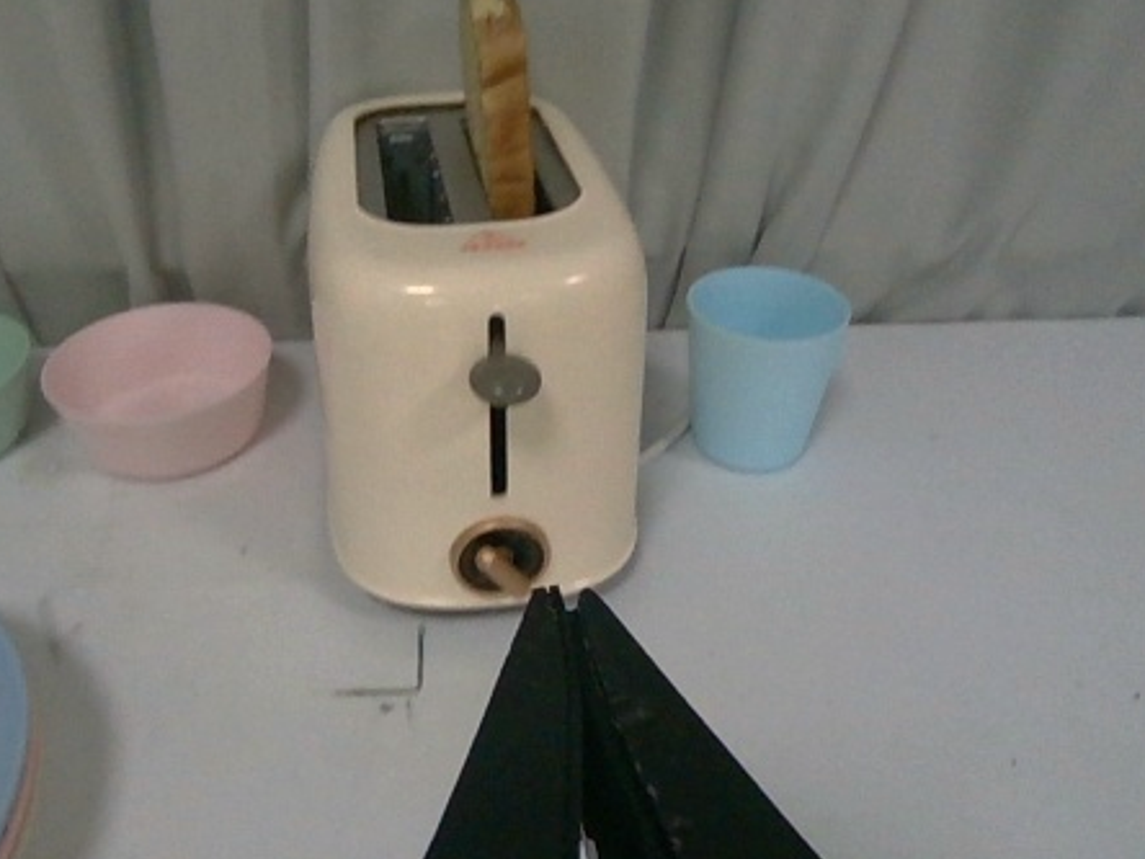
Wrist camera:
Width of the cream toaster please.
Roughly 123 mm.
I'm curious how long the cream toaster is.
Roughly 186 mm.
